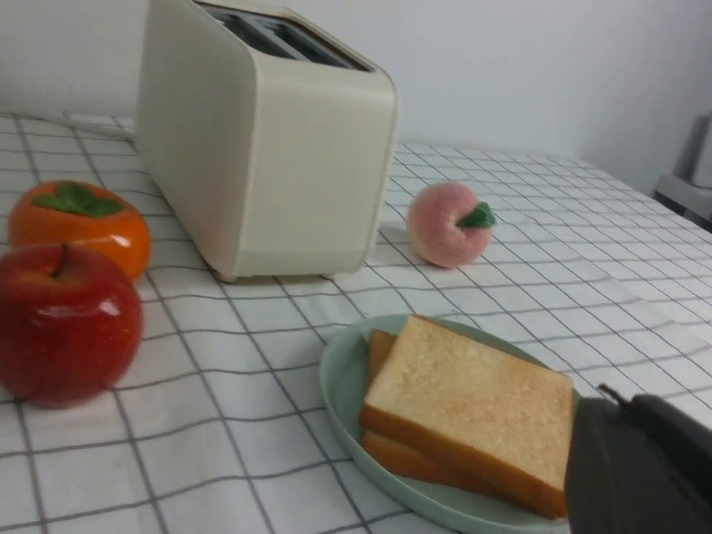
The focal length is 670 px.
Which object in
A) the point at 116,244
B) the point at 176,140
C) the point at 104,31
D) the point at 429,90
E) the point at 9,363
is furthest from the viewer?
the point at 429,90

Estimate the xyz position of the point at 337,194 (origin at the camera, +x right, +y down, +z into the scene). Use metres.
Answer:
(-0.013, -0.051, 0.470)

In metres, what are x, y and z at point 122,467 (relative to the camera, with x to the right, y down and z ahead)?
(-0.107, 0.092, 0.307)

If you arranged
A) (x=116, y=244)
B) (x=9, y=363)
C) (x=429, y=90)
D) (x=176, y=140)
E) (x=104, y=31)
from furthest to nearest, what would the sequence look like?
(x=429, y=90), (x=104, y=31), (x=176, y=140), (x=116, y=244), (x=9, y=363)

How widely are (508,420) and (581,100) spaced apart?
0.833 meters

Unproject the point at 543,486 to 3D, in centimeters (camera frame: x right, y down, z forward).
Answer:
(9.4, 11.0, 33.4)

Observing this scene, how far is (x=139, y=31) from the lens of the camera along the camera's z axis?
2.352 feet

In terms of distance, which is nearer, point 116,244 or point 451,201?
point 116,244

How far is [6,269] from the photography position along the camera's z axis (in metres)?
0.315

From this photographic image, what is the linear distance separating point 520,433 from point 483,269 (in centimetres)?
27.9

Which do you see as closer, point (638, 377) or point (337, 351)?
point (337, 351)

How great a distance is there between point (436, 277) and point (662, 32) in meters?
0.747

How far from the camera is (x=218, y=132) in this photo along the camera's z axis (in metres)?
0.449

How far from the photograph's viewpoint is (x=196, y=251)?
0.505 m

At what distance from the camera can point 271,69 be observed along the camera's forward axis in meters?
0.413

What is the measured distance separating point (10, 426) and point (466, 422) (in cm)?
22.3

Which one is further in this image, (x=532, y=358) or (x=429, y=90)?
(x=429, y=90)

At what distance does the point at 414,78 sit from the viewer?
90.7 centimetres

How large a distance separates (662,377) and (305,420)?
0.321 metres

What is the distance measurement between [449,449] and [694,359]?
346 mm

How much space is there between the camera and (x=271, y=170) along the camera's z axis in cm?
43.8

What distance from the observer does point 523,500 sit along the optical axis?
1.119ft

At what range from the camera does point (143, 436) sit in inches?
12.86
